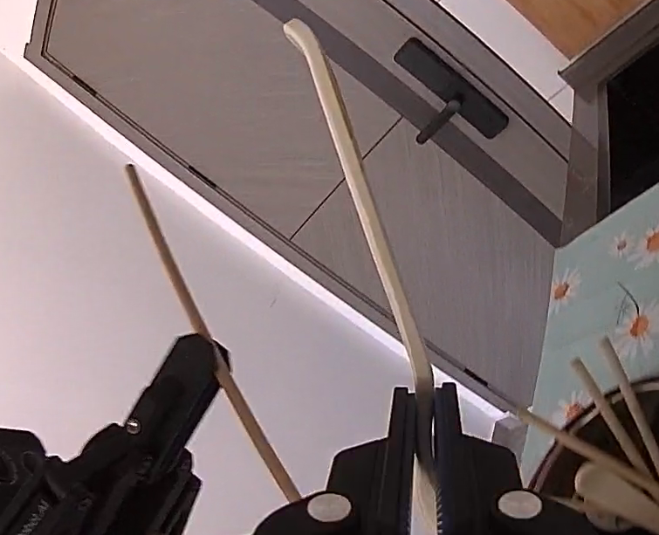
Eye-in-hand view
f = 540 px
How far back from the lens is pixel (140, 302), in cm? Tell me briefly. Estimated at 145 centimeters.
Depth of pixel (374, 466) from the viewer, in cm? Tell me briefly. It's about 9 centimeters away.
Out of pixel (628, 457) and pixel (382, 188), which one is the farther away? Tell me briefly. Pixel (382, 188) is further away.
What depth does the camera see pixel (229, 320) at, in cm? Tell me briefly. It's 157 centimeters away.
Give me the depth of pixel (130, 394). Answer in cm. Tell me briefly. Approximately 133 centimeters.
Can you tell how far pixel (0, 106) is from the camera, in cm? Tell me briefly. About 145 centimeters.
